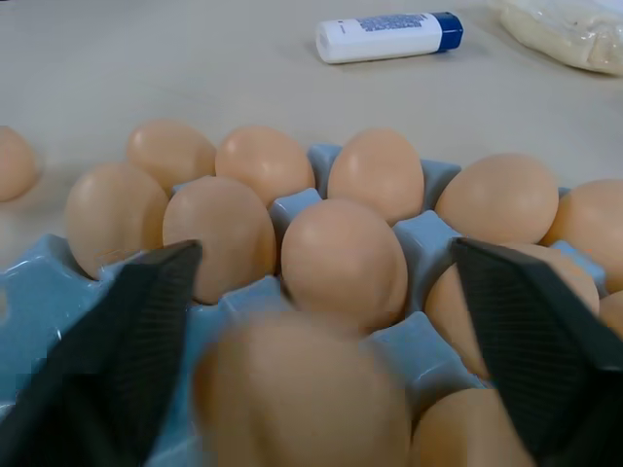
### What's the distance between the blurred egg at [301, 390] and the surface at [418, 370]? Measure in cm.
around 3.6 cm

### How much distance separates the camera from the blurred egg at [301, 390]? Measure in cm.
around 7.5 cm

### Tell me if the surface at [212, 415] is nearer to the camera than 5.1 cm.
no

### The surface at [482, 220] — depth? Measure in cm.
around 14.1 cm

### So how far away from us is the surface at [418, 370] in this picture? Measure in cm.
around 9.7 cm

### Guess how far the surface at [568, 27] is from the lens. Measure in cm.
around 29.2 cm

